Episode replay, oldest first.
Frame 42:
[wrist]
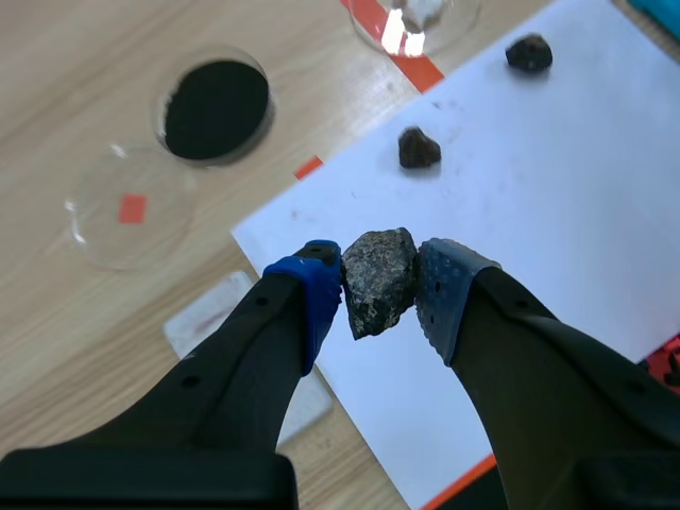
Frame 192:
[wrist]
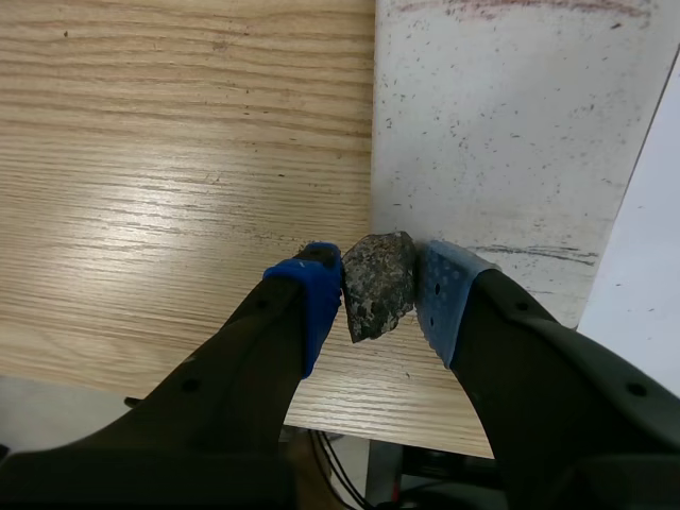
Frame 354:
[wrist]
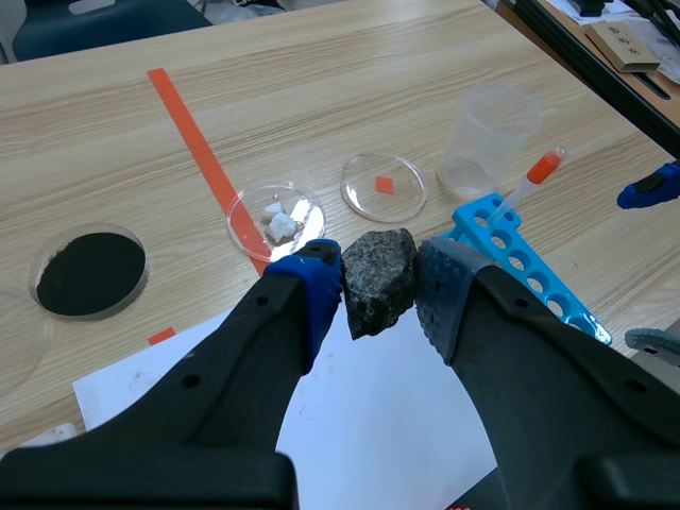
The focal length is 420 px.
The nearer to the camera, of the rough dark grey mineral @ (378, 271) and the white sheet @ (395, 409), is the rough dark grey mineral.
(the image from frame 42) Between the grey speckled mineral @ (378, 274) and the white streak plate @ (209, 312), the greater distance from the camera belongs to the white streak plate.
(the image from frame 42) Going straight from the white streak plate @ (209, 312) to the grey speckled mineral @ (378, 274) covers 15.6 cm.
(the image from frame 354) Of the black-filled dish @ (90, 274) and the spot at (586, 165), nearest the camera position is the black-filled dish @ (90, 274).
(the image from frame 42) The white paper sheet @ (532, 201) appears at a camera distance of 25.7 cm.
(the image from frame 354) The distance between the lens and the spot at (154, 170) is 41.1 cm.
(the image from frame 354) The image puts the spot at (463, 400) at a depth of 33.5 cm.
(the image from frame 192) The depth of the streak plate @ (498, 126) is 9.4 cm.
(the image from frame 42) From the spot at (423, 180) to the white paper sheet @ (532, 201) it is 6.8 cm.
